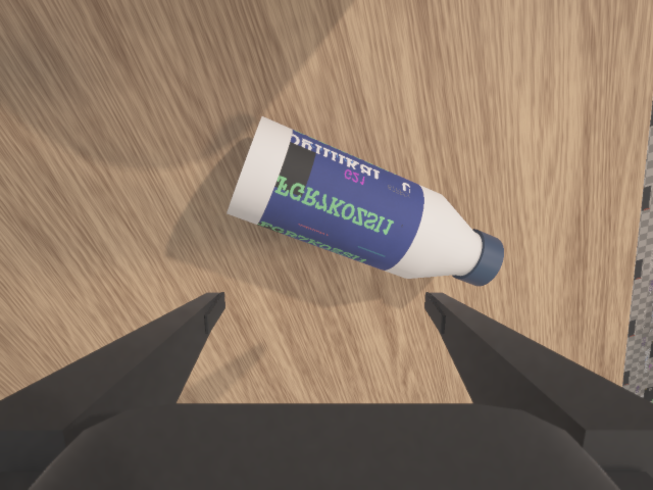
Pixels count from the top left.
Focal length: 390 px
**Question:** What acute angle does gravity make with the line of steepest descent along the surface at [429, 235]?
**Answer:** 68 deg

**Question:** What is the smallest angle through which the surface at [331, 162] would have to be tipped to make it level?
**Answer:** 58 deg

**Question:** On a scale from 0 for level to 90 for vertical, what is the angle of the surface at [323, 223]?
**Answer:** 9 deg

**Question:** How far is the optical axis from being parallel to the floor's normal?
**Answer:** 28 deg

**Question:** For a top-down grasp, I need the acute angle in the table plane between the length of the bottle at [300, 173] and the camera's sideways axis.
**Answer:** 24 deg

